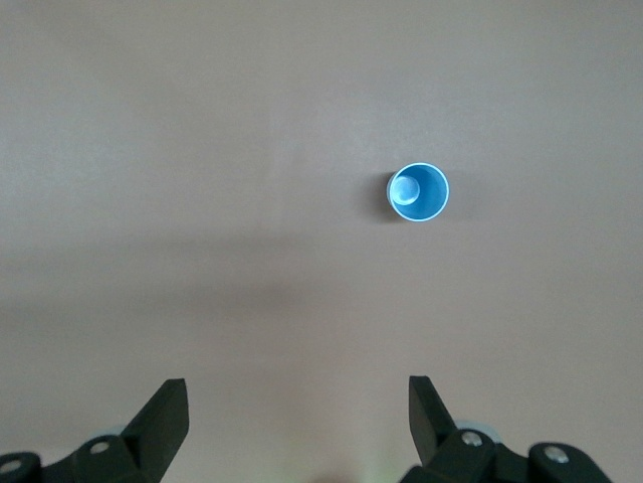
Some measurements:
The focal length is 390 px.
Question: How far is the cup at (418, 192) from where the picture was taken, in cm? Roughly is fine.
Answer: around 62 cm

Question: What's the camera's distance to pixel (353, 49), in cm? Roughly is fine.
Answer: around 59 cm

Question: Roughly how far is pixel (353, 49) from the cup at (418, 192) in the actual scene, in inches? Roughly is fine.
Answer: around 10 in

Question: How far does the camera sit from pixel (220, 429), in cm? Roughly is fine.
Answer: around 70 cm

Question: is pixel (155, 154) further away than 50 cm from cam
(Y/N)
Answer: Y

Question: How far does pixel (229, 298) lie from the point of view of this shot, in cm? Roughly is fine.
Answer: around 66 cm

